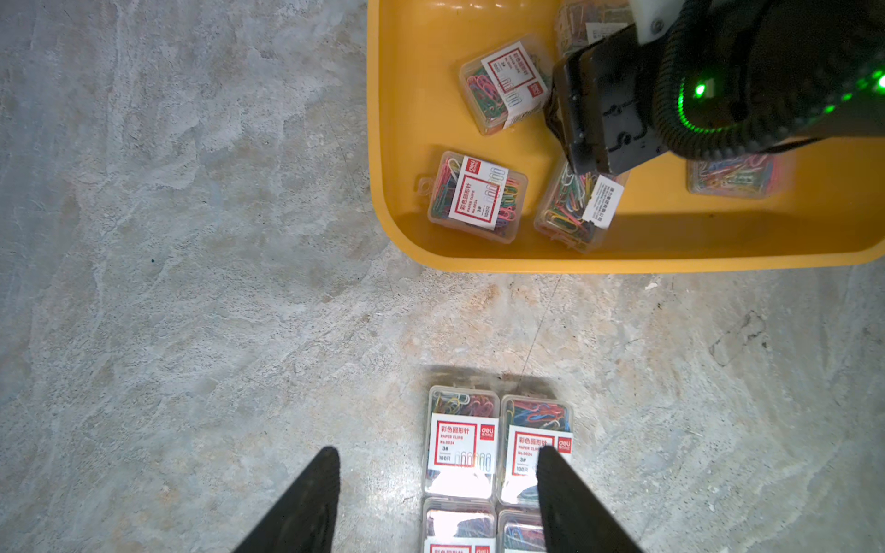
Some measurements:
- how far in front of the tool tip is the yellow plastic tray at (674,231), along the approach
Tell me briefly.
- It's 19.2 cm.
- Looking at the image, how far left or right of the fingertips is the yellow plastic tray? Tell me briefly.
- I'd say 20.3 cm to the right.
